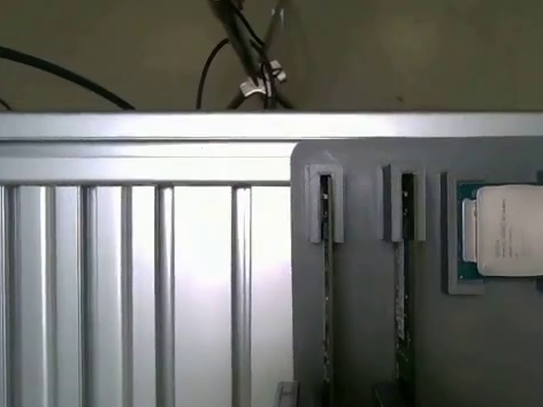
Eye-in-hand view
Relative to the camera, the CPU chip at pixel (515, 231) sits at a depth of 19.8 centimetres.
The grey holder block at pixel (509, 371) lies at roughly 20.9 centimetres from the camera.
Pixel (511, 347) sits 20.9 centimetres from the camera.
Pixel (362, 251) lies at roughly 21.6 centimetres from the camera.
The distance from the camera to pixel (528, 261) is 19.8 centimetres.
